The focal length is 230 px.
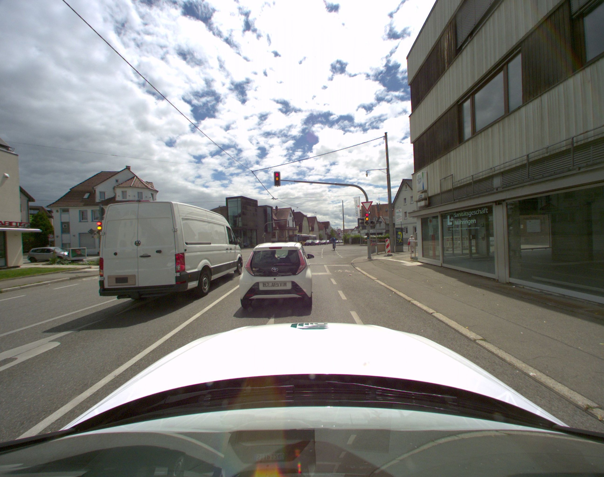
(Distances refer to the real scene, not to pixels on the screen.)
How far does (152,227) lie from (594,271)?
12162 millimetres

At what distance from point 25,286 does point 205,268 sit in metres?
8.78

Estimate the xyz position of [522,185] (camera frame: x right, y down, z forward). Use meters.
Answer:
(5.17, -1.22, 5.40)

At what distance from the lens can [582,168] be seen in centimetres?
438

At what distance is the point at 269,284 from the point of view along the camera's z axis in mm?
4857

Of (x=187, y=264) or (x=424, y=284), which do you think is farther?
(x=424, y=284)

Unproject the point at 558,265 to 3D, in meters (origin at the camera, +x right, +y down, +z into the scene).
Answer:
(8.78, 0.97, 7.85)

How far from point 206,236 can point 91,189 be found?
42.5m

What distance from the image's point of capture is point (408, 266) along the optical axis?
10344 mm

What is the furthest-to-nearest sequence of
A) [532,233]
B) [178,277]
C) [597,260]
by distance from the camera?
1. [532,233]
2. [597,260]
3. [178,277]

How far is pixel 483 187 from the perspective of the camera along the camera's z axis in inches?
277

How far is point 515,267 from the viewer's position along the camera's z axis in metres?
7.90

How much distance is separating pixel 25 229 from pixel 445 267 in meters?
25.0

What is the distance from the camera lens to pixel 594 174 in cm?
403

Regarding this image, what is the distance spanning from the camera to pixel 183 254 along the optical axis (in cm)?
542

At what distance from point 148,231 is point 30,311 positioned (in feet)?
12.7

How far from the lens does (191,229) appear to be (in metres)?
5.95

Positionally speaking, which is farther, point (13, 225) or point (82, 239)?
point (82, 239)

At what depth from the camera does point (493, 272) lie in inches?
271

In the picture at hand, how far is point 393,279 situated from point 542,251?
422 inches

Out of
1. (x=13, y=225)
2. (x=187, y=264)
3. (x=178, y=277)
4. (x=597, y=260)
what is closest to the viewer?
(x=178, y=277)

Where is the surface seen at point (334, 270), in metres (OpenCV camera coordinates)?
(1.34, 1.58, 10.70)

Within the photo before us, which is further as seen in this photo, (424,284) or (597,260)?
(597,260)
